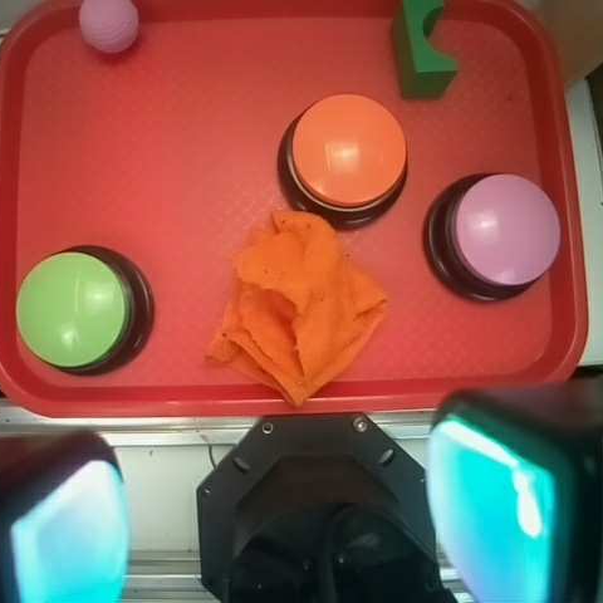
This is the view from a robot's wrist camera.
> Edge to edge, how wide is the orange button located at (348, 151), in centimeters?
I'd estimate 7.2 centimeters.
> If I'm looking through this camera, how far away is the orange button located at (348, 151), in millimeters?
The depth is 249 millimeters.
